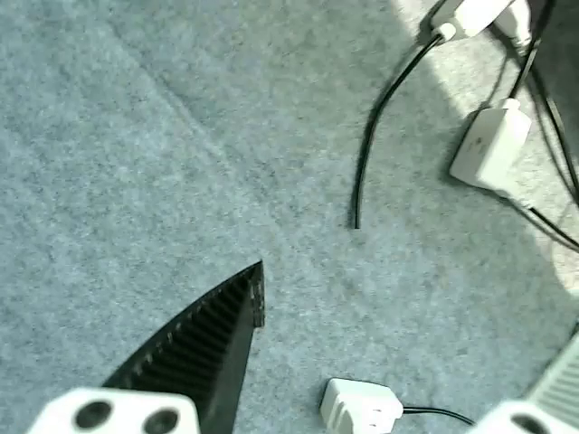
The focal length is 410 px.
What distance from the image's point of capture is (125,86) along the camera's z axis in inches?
8.92

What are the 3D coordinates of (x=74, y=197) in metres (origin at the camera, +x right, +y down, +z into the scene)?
(-0.122, -0.011, 0.232)

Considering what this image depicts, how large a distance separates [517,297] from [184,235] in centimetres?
24.3

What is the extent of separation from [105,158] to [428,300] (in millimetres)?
229

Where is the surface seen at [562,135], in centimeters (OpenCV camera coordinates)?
(18.6, -5.6, 27.9)

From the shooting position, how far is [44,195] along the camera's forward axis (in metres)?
0.229

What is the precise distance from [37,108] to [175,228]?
0.319 ft

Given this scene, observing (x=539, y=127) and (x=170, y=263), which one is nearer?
(x=170, y=263)

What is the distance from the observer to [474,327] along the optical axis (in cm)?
30.0

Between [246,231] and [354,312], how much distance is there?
9.4cm

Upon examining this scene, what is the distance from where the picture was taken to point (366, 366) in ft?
0.952

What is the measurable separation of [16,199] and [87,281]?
0.059 metres

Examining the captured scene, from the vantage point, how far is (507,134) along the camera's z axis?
245 mm

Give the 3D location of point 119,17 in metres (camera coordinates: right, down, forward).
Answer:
(-0.091, -0.107, 0.220)

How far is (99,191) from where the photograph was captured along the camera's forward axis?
0.234 metres

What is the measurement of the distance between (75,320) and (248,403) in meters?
0.124

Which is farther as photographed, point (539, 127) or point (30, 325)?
point (539, 127)

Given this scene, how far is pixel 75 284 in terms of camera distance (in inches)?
9.52

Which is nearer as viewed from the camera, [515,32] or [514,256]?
[515,32]

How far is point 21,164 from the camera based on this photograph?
22.4 centimetres

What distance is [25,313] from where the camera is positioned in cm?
24.0

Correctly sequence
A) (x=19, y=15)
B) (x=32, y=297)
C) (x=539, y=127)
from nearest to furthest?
(x=19, y=15), (x=32, y=297), (x=539, y=127)

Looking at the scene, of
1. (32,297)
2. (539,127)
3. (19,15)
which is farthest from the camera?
(539,127)
